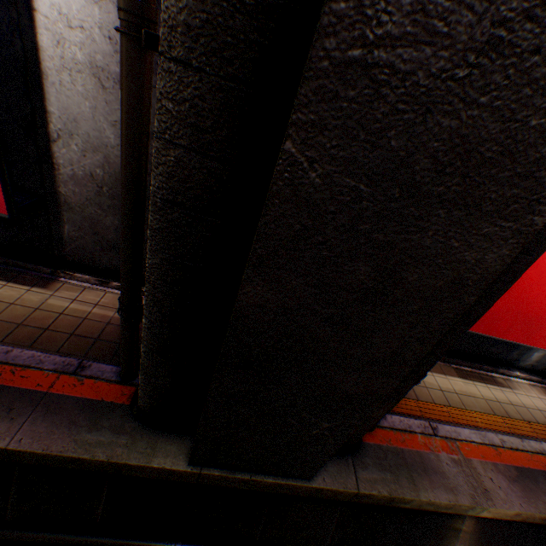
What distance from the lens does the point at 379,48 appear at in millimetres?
1097

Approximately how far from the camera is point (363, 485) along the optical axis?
11.6ft

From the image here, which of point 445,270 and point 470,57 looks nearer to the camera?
point 470,57

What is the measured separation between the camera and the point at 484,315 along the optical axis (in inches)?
182

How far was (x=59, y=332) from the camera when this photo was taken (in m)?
3.99

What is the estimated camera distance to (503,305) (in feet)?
14.8

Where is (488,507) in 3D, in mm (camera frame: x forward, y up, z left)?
(3795, -3255, -2994)

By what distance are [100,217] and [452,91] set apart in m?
4.76

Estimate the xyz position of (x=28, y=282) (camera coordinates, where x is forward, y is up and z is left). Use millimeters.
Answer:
(4531, -163, 4057)

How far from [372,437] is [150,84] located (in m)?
5.00

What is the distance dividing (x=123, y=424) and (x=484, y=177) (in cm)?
415

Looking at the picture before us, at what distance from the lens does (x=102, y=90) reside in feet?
11.3

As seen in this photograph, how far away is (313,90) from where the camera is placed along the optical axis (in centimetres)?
117

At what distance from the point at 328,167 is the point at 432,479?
4.72 meters

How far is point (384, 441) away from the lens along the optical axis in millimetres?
4129

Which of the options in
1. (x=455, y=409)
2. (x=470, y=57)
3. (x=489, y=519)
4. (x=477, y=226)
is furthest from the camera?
(x=455, y=409)

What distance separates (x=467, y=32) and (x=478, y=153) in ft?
1.63

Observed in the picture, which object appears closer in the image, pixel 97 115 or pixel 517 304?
pixel 97 115

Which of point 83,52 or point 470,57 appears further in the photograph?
point 83,52

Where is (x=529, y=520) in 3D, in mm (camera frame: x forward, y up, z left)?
(4113, -3734, -3863)

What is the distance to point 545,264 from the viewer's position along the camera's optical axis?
4.07m

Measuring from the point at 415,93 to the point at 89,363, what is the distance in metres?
4.53

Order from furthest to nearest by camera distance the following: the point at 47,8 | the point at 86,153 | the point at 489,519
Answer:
the point at 489,519 > the point at 86,153 > the point at 47,8
